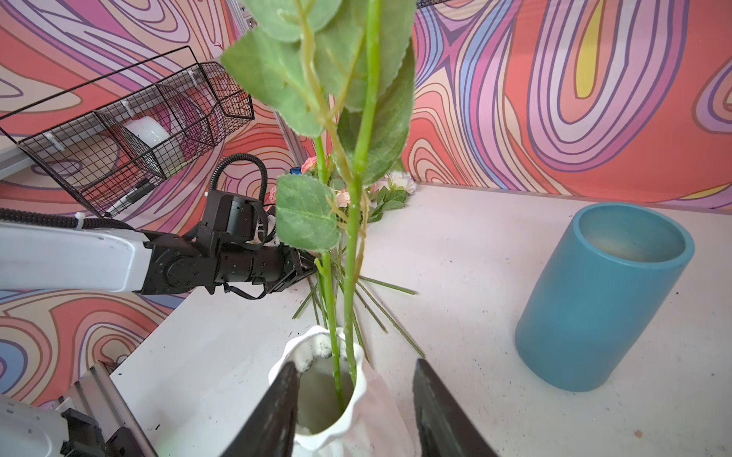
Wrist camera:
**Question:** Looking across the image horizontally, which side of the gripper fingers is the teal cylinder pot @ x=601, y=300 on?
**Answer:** right

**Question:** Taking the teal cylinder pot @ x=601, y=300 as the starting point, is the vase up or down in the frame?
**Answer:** down

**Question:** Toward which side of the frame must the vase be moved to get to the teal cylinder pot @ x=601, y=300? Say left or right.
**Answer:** right

